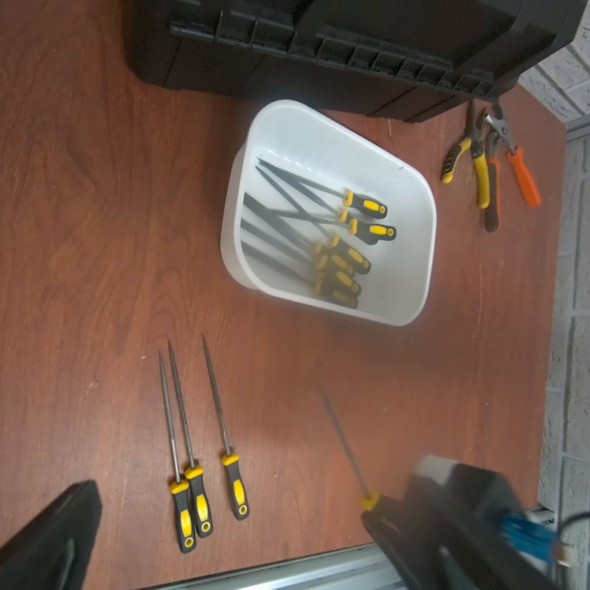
The side of the gripper that the white storage box at (399, 286) is on is the right.
The axial distance from the jaws to the white storage box at (399, 286) is 299 mm.
